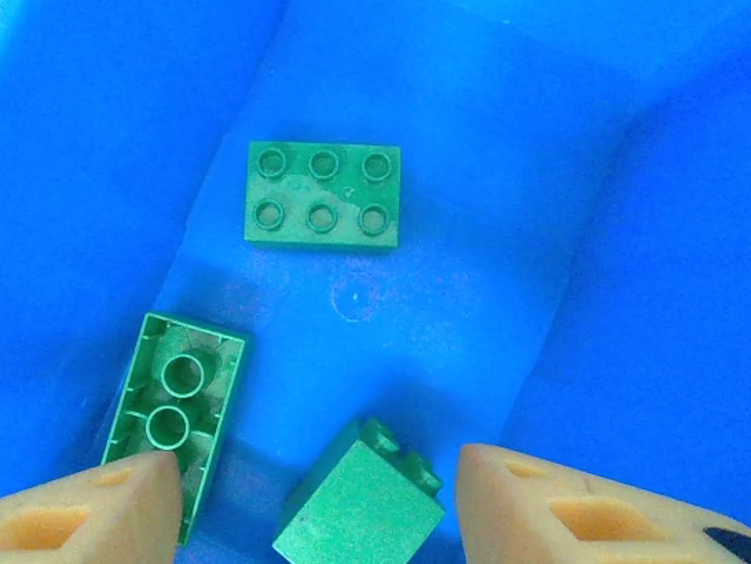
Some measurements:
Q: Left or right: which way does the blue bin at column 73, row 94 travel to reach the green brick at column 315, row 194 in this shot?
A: right
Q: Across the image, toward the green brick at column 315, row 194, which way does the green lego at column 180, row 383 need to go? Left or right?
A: right
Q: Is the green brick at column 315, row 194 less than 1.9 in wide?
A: yes
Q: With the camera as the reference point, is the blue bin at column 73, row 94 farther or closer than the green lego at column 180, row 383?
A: closer
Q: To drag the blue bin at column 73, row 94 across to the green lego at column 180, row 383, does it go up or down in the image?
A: down
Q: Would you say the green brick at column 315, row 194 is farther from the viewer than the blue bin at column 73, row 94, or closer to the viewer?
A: farther
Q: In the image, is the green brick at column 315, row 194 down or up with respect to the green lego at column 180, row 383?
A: up
